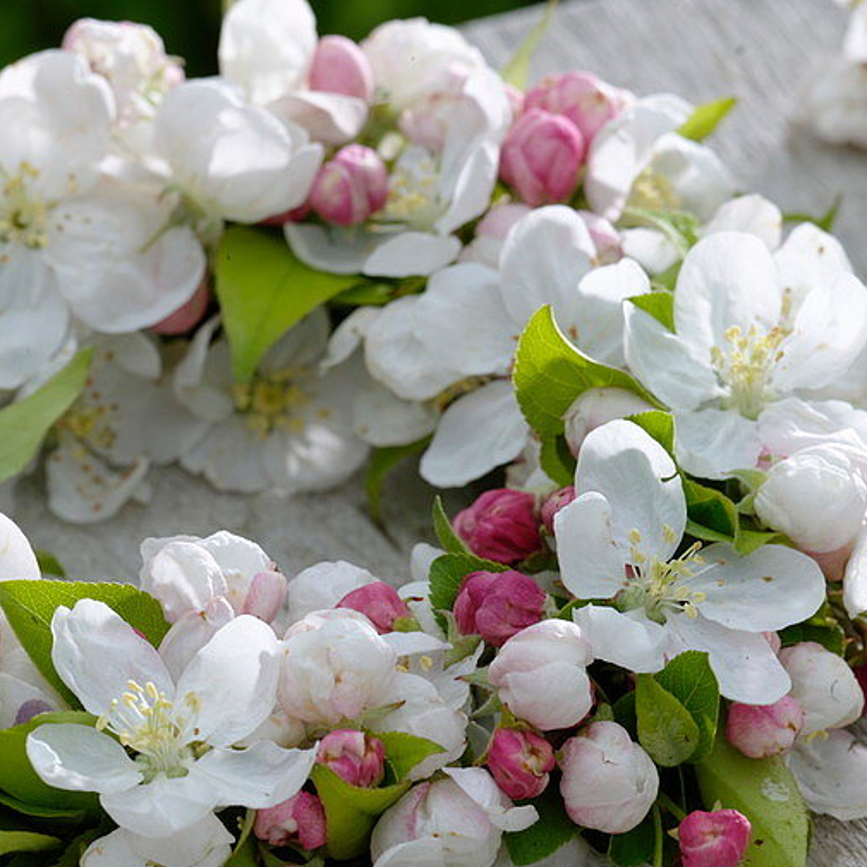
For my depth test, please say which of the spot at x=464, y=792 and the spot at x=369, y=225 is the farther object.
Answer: spot at x=369, y=225
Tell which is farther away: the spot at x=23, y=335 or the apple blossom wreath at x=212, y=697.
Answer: spot at x=23, y=335
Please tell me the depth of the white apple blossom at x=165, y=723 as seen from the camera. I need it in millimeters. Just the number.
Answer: 471
